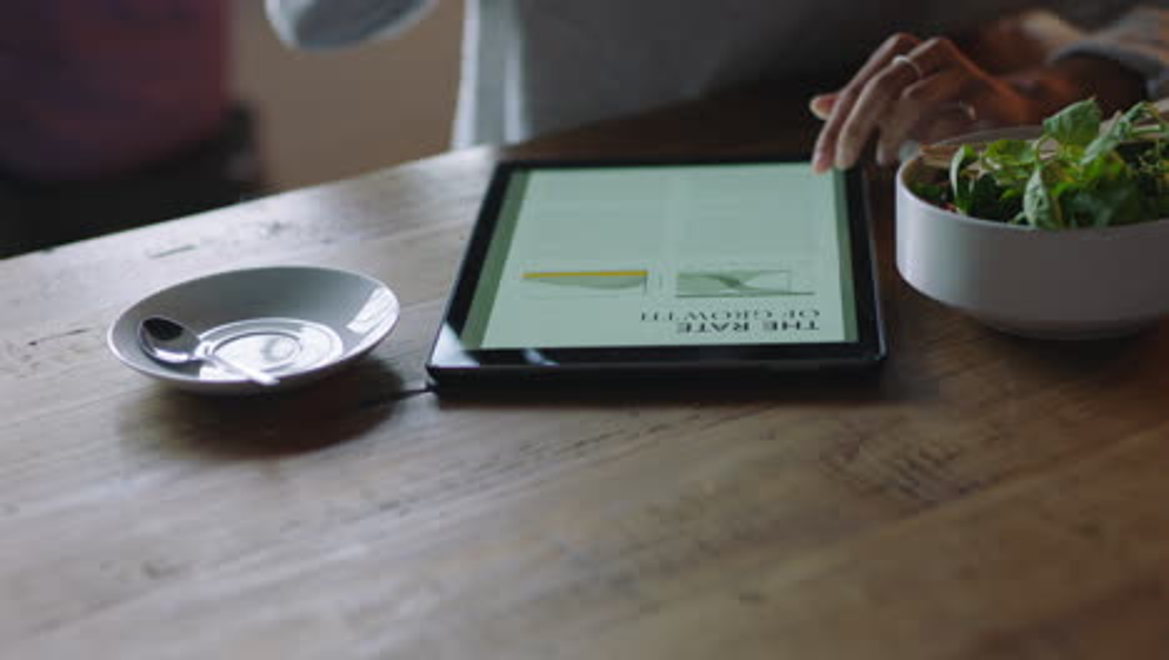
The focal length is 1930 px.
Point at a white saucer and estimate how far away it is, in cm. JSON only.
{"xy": [263, 326], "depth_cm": 88.1}
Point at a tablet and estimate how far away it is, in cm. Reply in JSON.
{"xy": [663, 273], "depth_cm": 90.2}
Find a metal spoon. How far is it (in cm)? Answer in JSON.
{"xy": [188, 348], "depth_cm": 85.8}
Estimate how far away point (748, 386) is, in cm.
82.4
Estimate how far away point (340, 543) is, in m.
0.743
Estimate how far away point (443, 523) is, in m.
0.751
